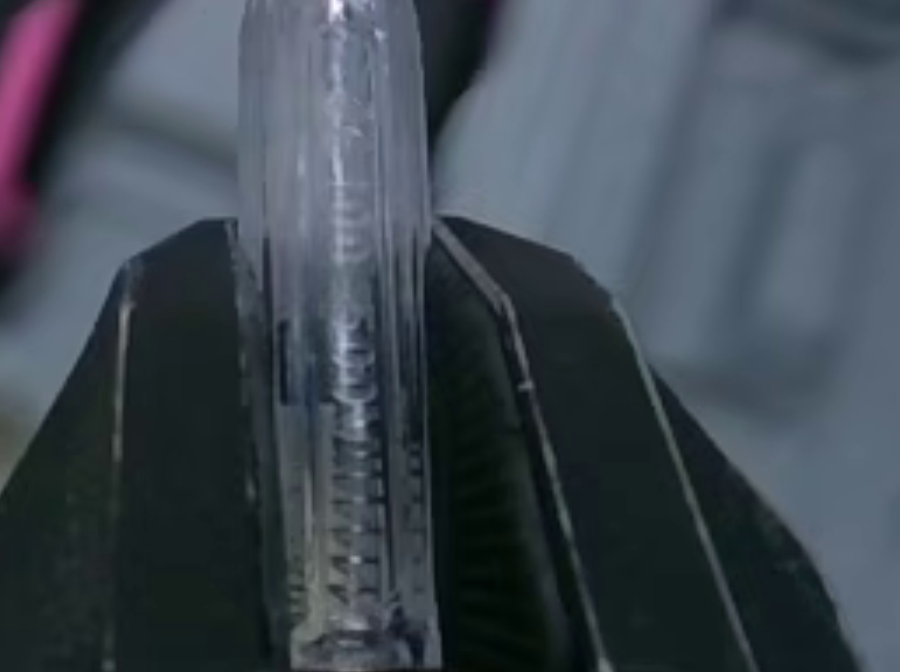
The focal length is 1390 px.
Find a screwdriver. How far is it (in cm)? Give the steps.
Position in the image: (337, 201)
Edges: (240, 137), (426, 132)
Span in pixels = √((426 - 240)² + (137 - 132)²) = 186 px
True span ≈ 1.3 cm
Distance = focal length · true span / span in pixels = 1390 · 1.3 / 186 = 9.7 cm
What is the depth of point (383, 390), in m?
0.087
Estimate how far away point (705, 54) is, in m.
0.170
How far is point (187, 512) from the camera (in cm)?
6.4
